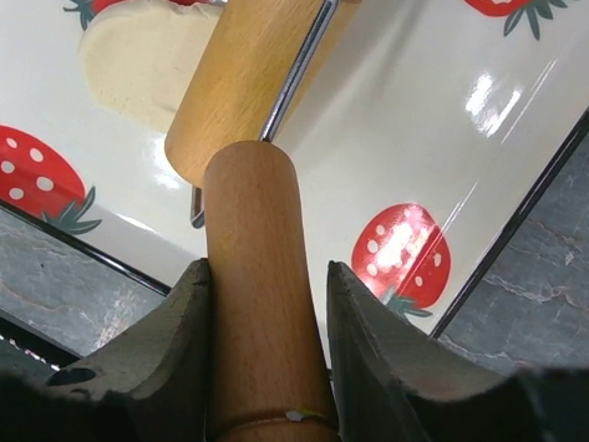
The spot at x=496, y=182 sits 22.9 centimetres from the camera.
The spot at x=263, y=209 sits 14.3 centimetres from the camera.
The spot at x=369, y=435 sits 8.9 centimetres from the camera.
